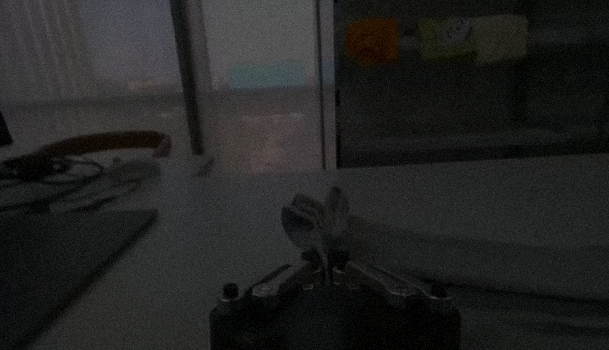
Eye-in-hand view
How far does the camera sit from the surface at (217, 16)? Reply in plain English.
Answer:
It's 1.59 metres away.
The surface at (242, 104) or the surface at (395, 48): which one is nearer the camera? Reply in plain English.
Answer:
The surface at (395, 48).
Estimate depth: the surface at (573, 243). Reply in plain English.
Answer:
Roughly 0.32 metres from the viewpoint.
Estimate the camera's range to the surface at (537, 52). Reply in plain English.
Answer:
The depth is 1.37 metres.
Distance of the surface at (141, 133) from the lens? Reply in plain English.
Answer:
It's about 1.57 metres away.
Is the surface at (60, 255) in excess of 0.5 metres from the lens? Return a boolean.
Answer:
false
